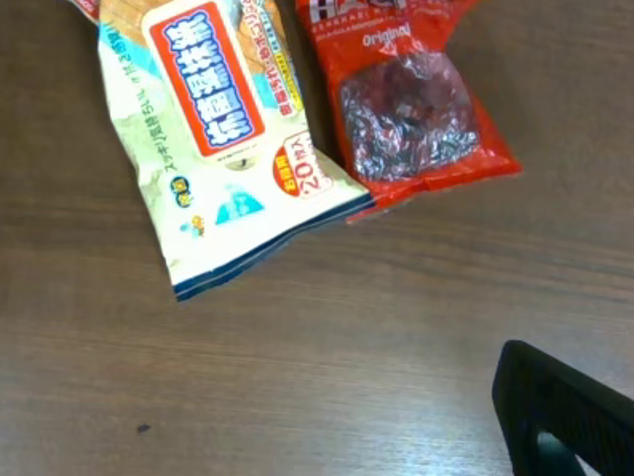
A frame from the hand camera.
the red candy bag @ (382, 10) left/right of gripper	Right.
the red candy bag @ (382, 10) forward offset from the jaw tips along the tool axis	10.6in.
